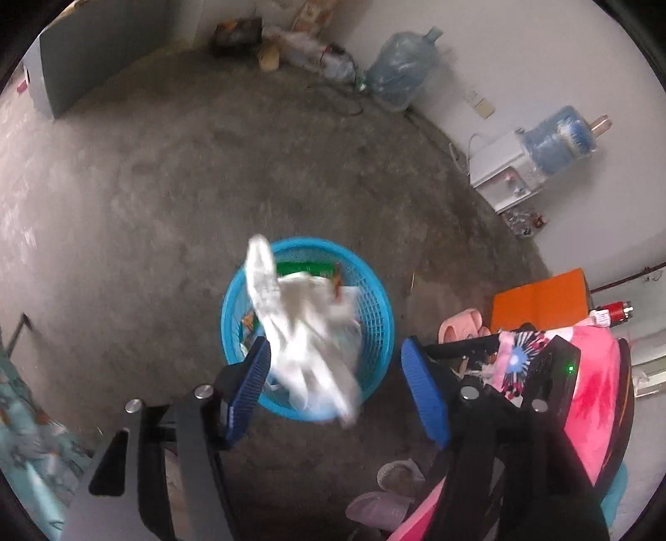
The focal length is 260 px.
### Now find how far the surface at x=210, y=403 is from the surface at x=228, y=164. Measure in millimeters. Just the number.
641

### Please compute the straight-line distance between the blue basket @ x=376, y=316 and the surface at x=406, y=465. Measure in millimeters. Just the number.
530

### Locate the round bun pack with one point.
Not in the image.

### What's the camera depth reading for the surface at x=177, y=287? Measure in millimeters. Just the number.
453

